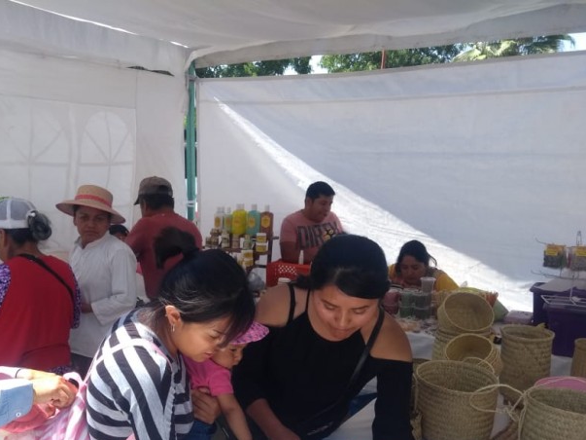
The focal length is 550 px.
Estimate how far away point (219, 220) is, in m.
4.912
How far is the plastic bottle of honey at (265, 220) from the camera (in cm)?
463.3
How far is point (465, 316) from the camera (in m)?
2.766
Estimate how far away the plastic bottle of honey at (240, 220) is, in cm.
474.6
